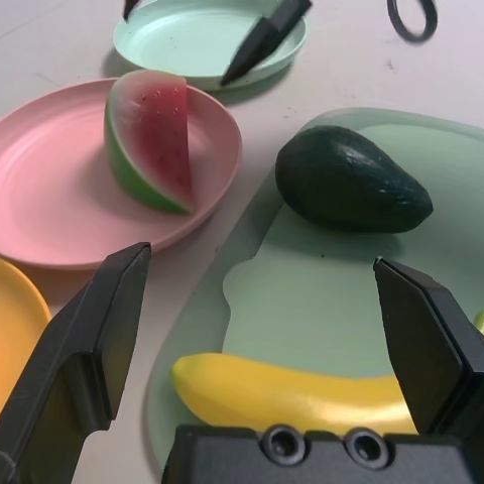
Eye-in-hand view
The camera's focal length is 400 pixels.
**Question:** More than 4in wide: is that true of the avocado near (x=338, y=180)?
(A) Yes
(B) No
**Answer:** B

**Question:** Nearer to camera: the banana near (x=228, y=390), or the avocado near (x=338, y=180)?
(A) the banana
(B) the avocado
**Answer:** A

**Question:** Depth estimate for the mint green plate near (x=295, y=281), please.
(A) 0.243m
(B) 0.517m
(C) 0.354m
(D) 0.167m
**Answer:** A

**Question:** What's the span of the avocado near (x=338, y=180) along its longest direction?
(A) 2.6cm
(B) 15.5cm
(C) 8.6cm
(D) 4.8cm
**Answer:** C

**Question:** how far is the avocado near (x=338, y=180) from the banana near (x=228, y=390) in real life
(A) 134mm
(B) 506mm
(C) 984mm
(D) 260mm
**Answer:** A

